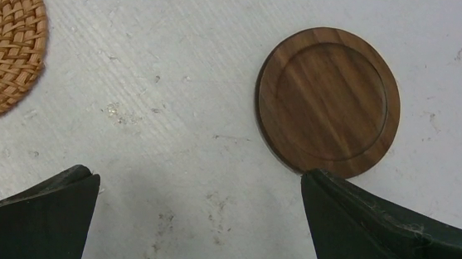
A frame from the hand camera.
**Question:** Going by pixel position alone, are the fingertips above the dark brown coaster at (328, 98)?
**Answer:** No.

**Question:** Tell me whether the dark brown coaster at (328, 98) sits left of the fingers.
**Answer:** No

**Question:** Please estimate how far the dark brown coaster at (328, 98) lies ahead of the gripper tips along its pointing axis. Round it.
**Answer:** 7 cm in the pointing direction.

